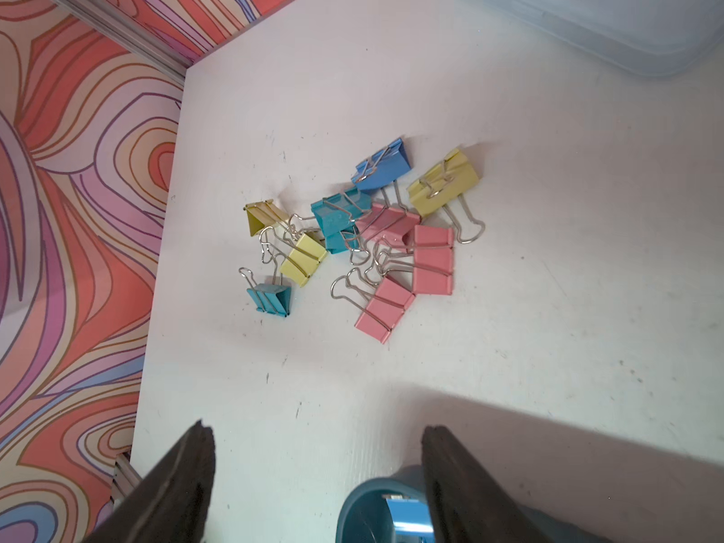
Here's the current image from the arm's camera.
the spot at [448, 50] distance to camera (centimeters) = 29.2
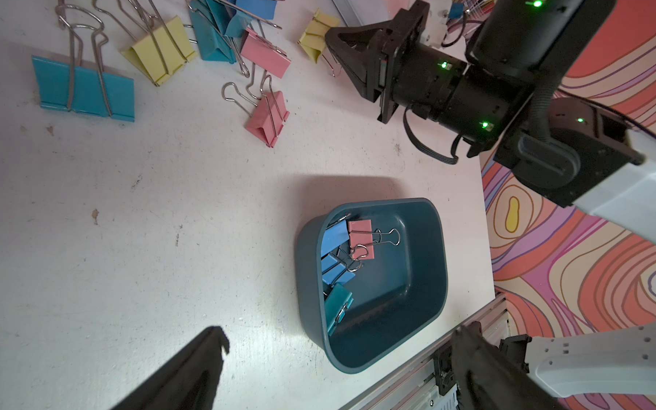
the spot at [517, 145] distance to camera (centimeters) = 19.7
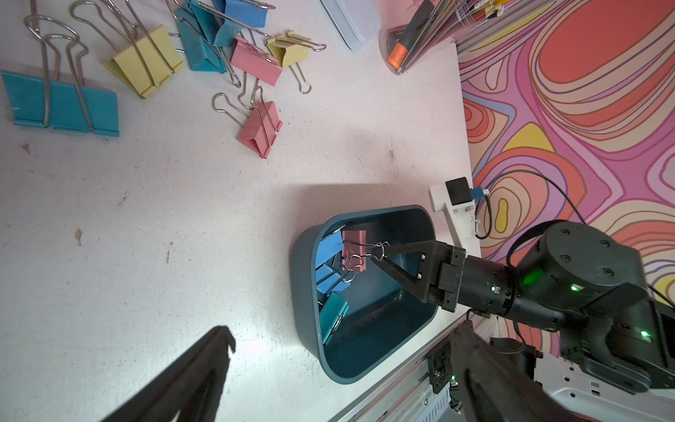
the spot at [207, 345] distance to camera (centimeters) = 8.3
